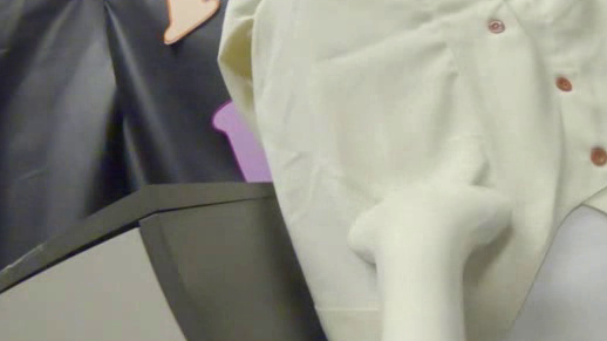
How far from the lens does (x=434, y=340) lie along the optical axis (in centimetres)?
11.6

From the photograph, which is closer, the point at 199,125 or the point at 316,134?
the point at 316,134

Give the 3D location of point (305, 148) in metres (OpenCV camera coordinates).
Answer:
(0.001, -0.021, 0.320)

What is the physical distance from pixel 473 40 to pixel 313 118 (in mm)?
156

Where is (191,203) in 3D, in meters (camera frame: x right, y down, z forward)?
(-0.072, 0.021, 0.237)

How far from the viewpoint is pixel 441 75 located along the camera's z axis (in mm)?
292

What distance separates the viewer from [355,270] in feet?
0.94

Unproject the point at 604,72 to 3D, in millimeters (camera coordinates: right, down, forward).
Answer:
(244, -113, 248)

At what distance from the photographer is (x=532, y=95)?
262 millimetres

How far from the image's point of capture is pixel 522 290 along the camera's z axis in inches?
9.33

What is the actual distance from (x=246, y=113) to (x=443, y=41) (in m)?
0.19

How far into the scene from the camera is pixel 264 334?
244mm

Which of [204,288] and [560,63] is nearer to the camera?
[204,288]

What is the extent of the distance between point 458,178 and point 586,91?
5.72 inches

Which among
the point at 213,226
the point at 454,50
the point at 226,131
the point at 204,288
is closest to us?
the point at 204,288

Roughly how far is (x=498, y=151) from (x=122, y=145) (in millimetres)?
797

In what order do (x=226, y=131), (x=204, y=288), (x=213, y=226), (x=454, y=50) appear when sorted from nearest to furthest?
(x=204, y=288) < (x=213, y=226) < (x=454, y=50) < (x=226, y=131)

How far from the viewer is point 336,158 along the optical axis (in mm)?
306

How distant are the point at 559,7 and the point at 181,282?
0.39 metres

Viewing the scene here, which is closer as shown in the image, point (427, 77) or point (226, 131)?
point (427, 77)

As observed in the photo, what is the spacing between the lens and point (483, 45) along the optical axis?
0.28 metres

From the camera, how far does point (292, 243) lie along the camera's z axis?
0.32m

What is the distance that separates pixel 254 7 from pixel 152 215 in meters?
0.28
